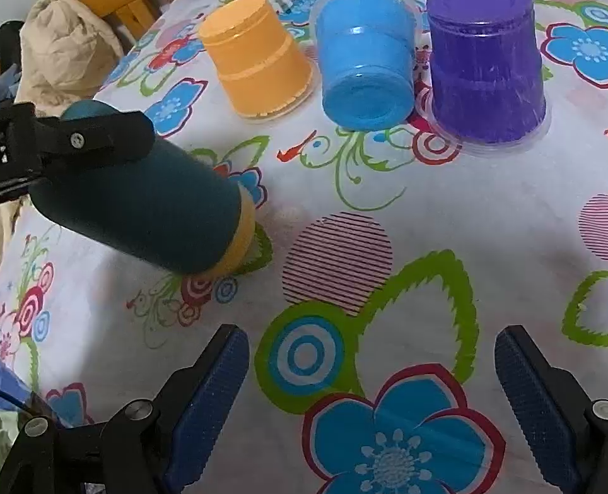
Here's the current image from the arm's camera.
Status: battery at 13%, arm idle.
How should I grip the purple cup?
Gently, around its sides.

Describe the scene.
A table is covered with a white cloth printed with bright flowers, leaves and circles. Three upside-down cups in orange, blue and purple stand near the far edge, and a dark teal cylinder is tilted on the left, by a black gripper arm. Two dark gripper fingers reach in from the bottom of the view.

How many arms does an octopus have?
Eight arms.

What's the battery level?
13%.

Need the farther of the tilted teal cup at column 146, row 206 and the surface at column 581, row 436 from the camera.
The tilted teal cup at column 146, row 206

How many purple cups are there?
There is one purple cup.

